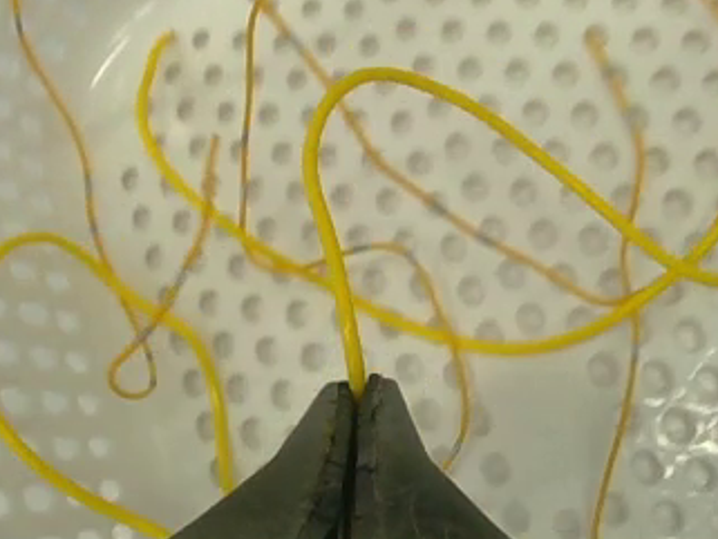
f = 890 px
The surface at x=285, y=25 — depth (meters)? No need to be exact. About 0.24 meters from the camera.
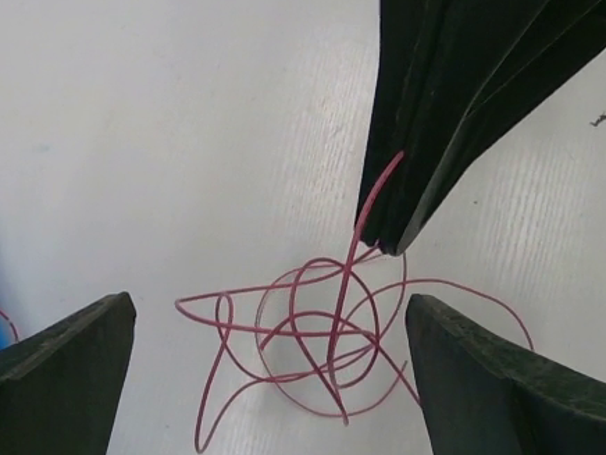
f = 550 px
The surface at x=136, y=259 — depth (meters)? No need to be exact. About 0.34 meters from the camera.
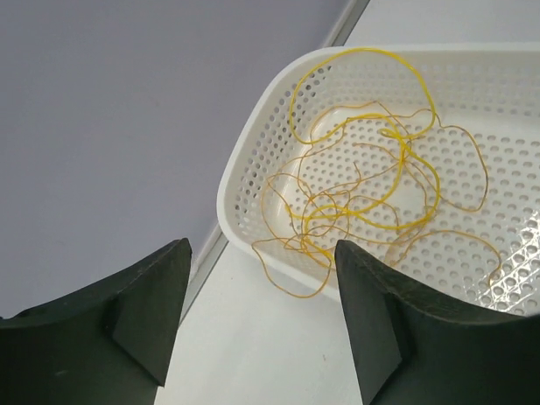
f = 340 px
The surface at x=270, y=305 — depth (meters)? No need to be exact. About 0.40 meters from the camera.
